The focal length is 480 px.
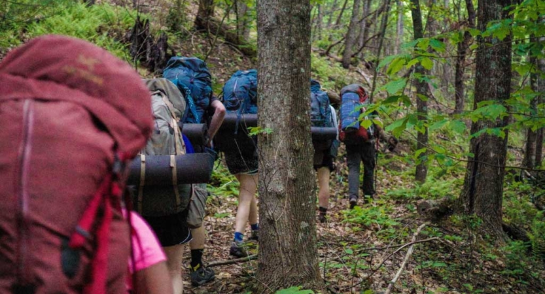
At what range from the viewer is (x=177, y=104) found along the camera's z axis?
3.61m

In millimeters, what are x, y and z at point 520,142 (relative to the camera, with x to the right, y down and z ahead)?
(8877, -176, 17328)

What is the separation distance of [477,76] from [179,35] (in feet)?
26.2

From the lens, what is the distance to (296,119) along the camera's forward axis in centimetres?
383

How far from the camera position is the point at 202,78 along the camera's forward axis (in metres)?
4.41

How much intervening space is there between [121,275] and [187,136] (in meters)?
2.66

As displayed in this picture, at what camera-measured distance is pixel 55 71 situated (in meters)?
1.07

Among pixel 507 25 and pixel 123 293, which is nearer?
pixel 123 293

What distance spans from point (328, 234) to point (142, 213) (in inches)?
150

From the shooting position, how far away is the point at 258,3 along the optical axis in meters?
3.87

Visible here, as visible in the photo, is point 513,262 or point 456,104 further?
point 456,104

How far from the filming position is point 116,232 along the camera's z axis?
3.63 feet

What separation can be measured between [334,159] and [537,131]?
6224mm

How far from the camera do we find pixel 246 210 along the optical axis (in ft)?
18.4

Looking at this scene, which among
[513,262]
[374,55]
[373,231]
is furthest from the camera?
[374,55]

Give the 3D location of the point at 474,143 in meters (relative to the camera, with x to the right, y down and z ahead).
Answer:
(2.91, -0.05, 6.98)

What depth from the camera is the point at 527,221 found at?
7488 mm

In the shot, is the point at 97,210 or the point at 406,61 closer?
the point at 97,210

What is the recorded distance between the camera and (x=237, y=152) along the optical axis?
19.2 ft

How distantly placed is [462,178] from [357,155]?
5.12 metres

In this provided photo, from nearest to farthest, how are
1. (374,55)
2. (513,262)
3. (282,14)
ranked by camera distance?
(282,14), (513,262), (374,55)

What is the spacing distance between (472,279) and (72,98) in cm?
528

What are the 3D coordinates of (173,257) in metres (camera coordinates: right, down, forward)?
(-0.72, 0.81, 3.52)
